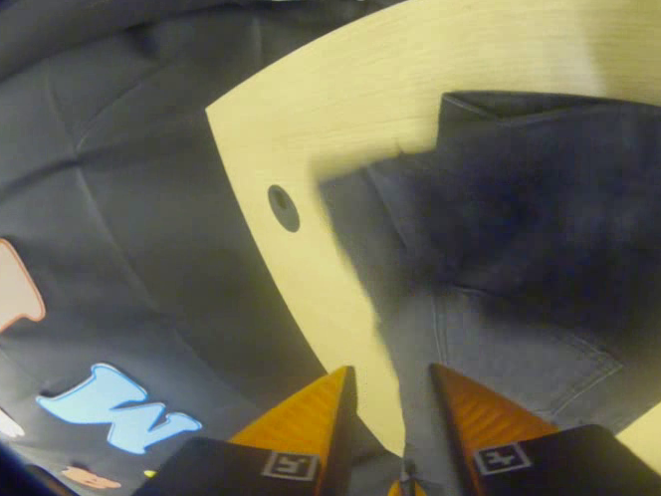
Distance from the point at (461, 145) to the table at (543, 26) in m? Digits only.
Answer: 0.08
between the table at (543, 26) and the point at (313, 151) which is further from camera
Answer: point at (313, 151)
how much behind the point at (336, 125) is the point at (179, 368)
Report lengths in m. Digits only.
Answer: 0.35
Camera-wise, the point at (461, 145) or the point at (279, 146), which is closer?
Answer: point at (461, 145)
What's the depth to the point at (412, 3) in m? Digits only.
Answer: 0.11
